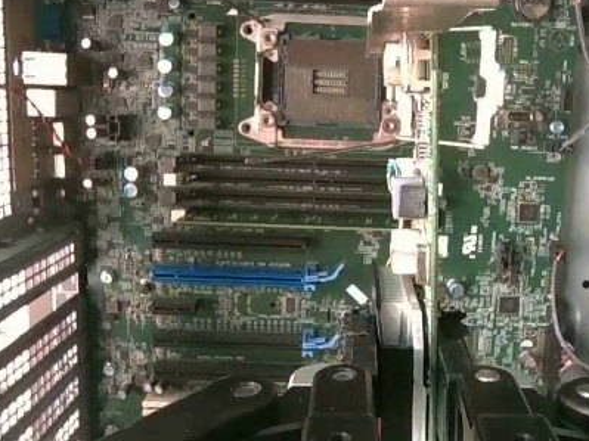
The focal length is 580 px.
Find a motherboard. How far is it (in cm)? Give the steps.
Pixel: (298, 171)
Opposite edges: (82, 172), (560, 149)
Size in the image = √((560 − 82)² + (172 − 149)²) = 479 px
Real size ≈ 27.8 cm
Distance from the camera = focal length × real size ÷ size in the image = 580 × 27.8 ÷ 479 = 33.7 cm
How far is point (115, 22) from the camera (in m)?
0.327
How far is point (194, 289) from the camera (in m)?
0.350
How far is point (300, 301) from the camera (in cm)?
35.3
